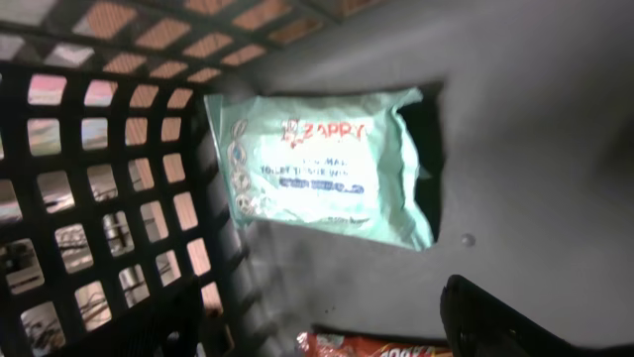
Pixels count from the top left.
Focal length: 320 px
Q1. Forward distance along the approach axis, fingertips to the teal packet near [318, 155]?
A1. 8.0 centimeters

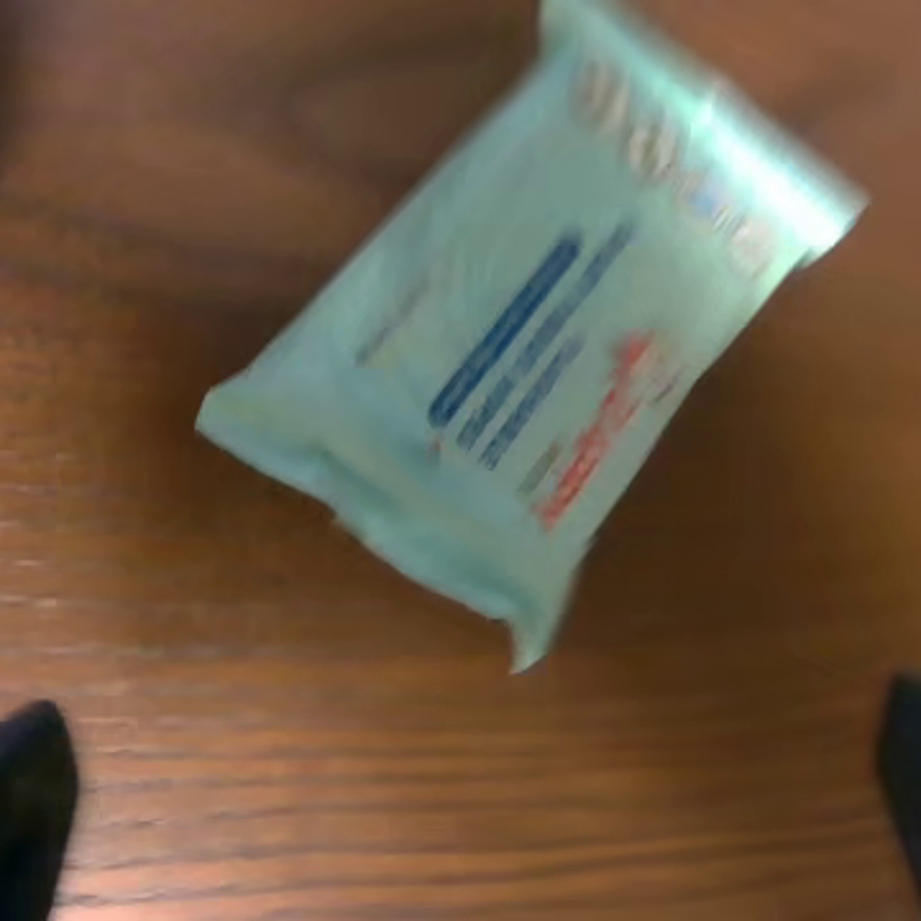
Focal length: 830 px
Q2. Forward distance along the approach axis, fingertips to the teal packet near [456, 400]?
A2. 9.4 centimeters

